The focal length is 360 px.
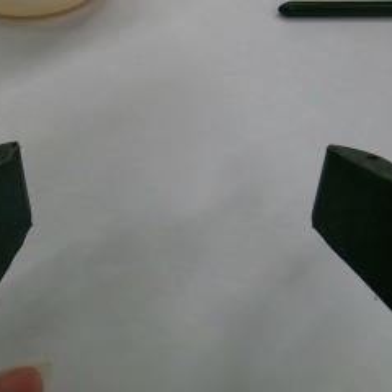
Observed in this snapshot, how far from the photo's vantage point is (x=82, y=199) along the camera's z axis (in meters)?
0.131

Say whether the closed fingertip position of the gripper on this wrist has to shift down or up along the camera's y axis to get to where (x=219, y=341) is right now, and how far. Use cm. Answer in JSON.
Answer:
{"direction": "down", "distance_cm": 5.3}

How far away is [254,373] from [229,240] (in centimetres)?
4.5

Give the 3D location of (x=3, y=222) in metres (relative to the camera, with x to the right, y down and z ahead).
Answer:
(-0.046, 0.006, 0.079)

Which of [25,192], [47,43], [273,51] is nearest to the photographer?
[25,192]

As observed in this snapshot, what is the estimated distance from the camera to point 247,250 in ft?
0.442

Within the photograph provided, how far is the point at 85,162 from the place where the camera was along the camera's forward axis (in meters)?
0.139

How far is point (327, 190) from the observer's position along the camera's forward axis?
9.7cm

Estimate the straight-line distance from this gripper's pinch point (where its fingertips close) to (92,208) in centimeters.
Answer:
4.0

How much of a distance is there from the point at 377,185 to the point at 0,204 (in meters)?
0.085

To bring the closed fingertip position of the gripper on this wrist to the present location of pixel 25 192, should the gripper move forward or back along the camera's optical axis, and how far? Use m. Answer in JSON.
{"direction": "back", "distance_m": 0.018}

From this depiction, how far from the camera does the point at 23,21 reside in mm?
168

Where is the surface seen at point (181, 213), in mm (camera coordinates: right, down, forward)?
(-6, 7, 137)

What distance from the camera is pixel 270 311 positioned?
4.98 inches

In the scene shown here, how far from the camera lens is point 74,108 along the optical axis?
0.150 meters

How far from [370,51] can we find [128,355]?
7.39 inches

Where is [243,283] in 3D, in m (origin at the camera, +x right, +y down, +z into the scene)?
(0.017, 0.031, 0.129)

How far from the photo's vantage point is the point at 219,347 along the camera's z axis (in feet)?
0.387

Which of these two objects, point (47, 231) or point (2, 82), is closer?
point (47, 231)

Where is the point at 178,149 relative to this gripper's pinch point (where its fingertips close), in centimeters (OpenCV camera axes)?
(0.1, -1.5, 4.2)

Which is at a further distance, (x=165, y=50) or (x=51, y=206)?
(x=165, y=50)

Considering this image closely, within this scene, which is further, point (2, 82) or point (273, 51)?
point (273, 51)

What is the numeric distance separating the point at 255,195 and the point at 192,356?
6.6cm

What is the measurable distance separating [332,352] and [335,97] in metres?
0.114

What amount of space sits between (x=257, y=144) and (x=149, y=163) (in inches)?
1.89

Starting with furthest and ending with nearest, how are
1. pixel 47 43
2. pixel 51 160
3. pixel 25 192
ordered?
pixel 47 43 > pixel 51 160 > pixel 25 192

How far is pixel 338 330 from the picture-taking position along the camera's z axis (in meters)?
0.128
